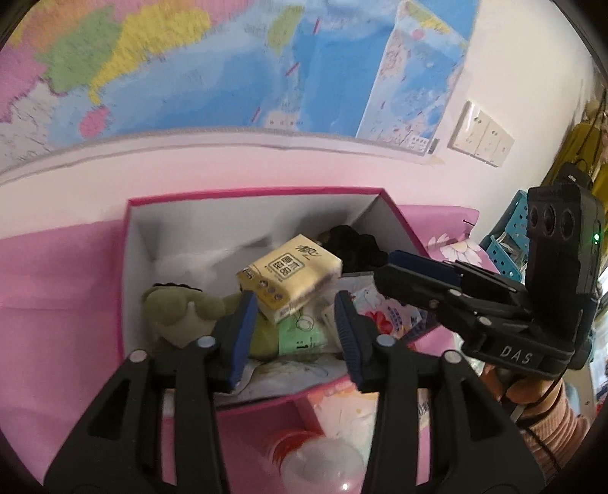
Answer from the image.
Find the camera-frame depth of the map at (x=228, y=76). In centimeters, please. 15.6cm from the camera.
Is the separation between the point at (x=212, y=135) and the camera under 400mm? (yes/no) Yes
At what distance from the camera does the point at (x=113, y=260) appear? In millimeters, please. 212mm or so.
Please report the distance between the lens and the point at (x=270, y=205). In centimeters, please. Roughly 23.3cm.
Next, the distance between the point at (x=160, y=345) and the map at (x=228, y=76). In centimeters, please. They're about 23.7cm apart.
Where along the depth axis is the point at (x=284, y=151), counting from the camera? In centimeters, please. Roughly 23.2cm from the viewpoint.
